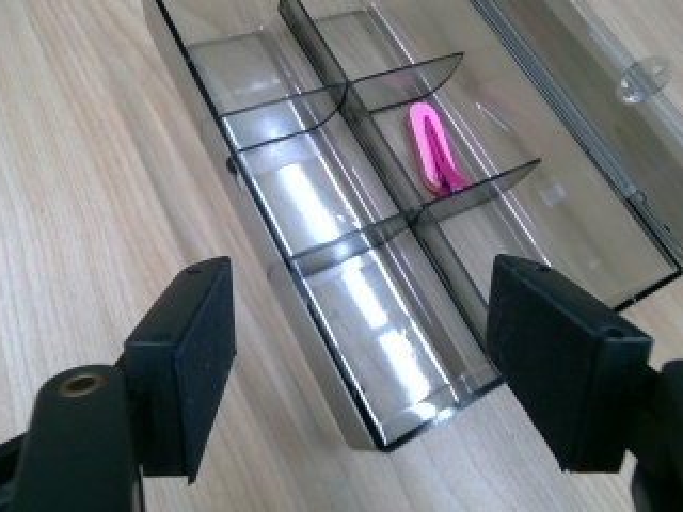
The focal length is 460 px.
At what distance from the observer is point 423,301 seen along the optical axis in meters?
0.18

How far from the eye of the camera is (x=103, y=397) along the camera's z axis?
0.06 m

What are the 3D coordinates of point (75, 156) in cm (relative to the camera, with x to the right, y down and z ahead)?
(-10.1, -3.8, 17.1)

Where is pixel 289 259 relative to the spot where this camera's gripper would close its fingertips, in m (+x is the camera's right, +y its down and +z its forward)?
(-0.018, -0.008, 0.014)

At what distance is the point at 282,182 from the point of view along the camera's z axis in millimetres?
187

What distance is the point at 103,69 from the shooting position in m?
0.19

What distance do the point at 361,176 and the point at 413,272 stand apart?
0.152ft

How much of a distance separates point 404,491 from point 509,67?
168 mm

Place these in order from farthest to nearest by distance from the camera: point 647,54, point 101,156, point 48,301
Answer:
point 647,54
point 101,156
point 48,301

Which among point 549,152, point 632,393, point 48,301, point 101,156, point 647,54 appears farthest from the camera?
point 647,54

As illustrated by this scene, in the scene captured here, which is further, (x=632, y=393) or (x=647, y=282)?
(x=647, y=282)

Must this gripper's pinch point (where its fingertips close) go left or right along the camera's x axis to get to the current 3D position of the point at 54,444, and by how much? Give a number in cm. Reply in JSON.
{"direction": "left", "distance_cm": 3.7}

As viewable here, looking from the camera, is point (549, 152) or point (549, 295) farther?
point (549, 152)

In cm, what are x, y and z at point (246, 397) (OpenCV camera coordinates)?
(-3.2, 4.8, 15.4)

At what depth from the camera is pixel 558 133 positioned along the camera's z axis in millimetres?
193

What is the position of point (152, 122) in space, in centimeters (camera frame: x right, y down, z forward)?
(-7.7, -5.4, 18.5)

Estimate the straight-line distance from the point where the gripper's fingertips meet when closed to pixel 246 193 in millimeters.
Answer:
48

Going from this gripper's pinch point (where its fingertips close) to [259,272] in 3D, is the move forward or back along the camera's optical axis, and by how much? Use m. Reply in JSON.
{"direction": "forward", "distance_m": 0.059}

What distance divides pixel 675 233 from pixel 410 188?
14.2cm

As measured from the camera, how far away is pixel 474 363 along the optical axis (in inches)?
6.98

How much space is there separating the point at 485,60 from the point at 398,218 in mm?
96

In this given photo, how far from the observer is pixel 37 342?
14.4cm

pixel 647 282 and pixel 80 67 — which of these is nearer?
pixel 647 282

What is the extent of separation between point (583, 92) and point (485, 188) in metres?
0.12

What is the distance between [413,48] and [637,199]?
5.03 inches

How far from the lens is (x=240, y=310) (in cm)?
16.4

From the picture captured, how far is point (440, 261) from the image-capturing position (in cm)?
18.5
